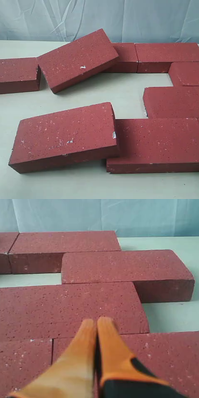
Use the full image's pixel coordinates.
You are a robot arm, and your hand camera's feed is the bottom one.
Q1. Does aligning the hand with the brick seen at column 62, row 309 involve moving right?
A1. no

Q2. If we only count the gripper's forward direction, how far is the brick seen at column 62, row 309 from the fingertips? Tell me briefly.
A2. Approximately 198 mm.

